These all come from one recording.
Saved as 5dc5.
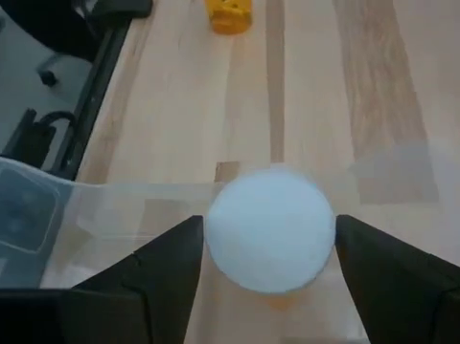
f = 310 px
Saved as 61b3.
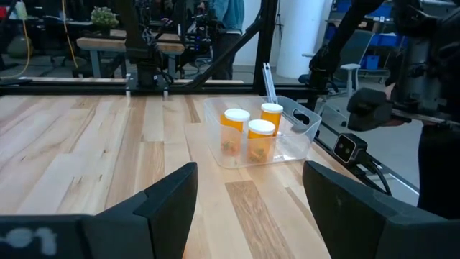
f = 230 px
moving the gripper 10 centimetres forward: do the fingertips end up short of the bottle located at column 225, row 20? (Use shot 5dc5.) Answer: Yes.
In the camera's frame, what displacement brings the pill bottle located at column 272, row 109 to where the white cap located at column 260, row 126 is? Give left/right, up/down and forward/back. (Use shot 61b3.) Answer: Left 2.4 centimetres, then down 3.3 centimetres, then back 3.3 centimetres.
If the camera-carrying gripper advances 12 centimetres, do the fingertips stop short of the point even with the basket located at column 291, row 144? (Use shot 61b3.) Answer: Yes.
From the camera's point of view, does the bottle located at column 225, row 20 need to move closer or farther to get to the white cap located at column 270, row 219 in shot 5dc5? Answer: Closer.
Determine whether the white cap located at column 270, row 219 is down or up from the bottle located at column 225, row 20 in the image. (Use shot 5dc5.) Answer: Down.
